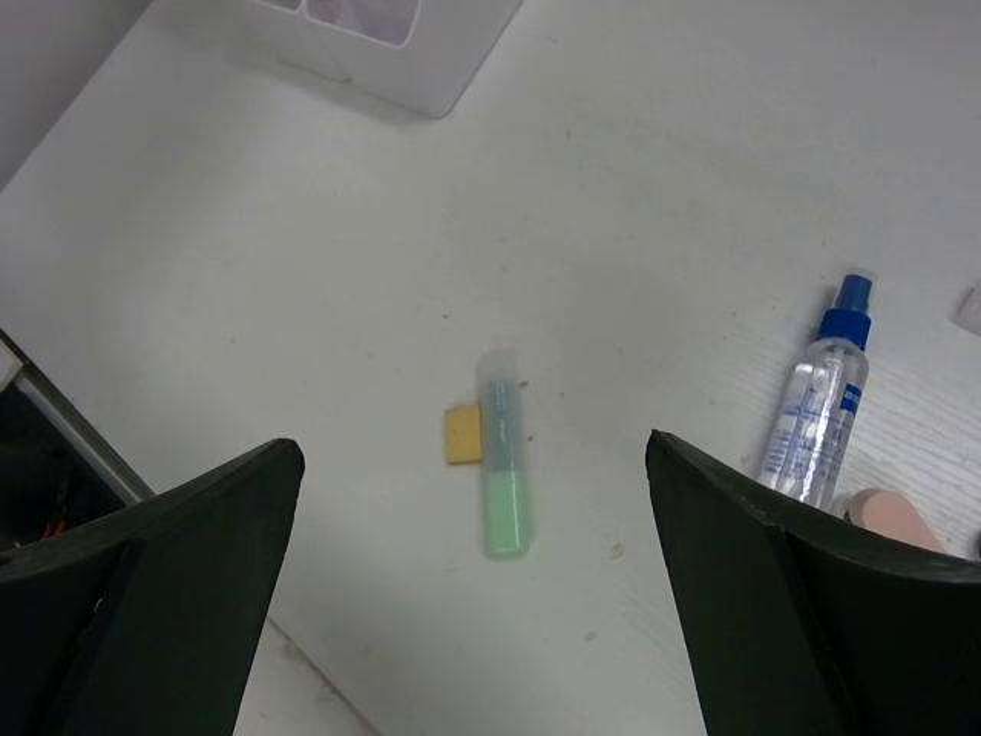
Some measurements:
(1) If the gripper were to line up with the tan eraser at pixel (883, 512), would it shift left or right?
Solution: Right
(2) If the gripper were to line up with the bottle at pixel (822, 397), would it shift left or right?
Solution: Right
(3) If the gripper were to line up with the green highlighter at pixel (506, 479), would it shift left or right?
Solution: Right
